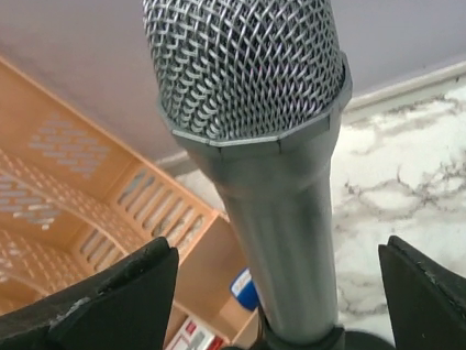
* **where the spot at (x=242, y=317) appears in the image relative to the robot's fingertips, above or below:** Below.
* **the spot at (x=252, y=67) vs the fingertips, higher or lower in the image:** Higher.
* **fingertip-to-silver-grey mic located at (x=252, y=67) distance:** 7.4 centimeters.
